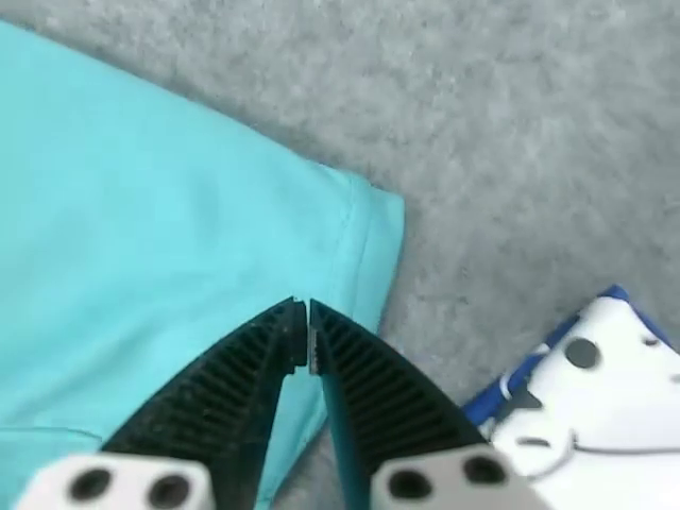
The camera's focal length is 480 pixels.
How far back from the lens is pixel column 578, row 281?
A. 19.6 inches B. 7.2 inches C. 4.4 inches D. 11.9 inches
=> B
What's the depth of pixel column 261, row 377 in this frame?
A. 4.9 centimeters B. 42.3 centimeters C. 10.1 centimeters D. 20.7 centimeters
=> C
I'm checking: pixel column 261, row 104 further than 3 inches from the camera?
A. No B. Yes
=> B
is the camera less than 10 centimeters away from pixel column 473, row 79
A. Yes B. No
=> B
